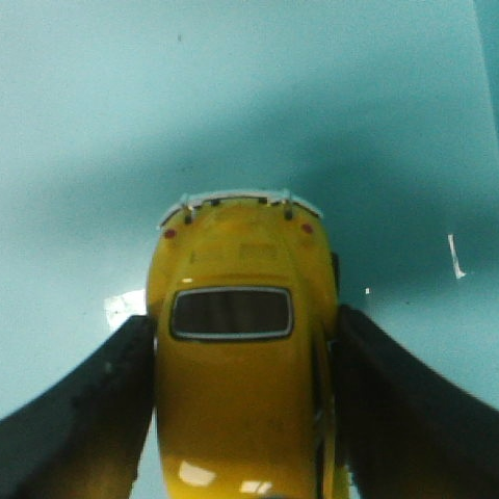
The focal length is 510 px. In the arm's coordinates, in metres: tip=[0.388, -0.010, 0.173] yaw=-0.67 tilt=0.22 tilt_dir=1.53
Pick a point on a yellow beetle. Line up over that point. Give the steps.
Yellow beetle: at (242, 355)
Going straight down, the gripper lands at: (241, 374)
Gap right in the picture ~ 0.001 m
Gap up in the picture ~ 0.010 m
Picture right, in the arm's axes = (cos(yaw), sin(yaw)) = (cos(-0.67), sin(-0.67)) = (0.784, -0.621)
Picture up, in the arm's axes = (-sin(yaw), cos(yaw)) = (0.621, 0.784)
Move = gap right * picture right + gap up * picture up = 0.001 * (0.784, -0.621) + 0.010 * (0.621, 0.784) = (0.007, 0.007) m
New position = tip + move = (0.388, -0.010) + (0.007, 0.007) = (0.395, -0.003) m
Distance to move = sqrt(0.007**2 + 0.007**2) = 0.010 m
Lined up already (within 0.02 m)? 0.010 < 0.02, so yes
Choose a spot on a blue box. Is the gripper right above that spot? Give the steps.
Blue box: at (35, 156)
Going straight down, the gripper lands at: (241, 374)
Gap right in the picture ~ -0.072 m
Gap up in the picture ~ 0.045 m
Picture right, in the arm's axes = (cos(yaw), sin(yaw)) = (cos(-0.67), sin(-0.67)) = (0.784, -0.621)
Picture up, in the arm's axes = (-sin(yaw), cos(yaw)) = (0.621, 0.784)
Move = gap right * picture right + gap up * picture up = -0.072 * (0.784, -0.621) + 0.045 * (0.621, 0.784) = (-0.029, 0.080) m
New position = tip + move = (0.388, -0.010) + (-0.029, 0.080) = (0.359, 0.070) m
Distance to move = sqrt((-0.029)**2 + 0.080**2) = 0.085 m
Lined up (within 0.02 m)? 0.085 >= 0.02, so no
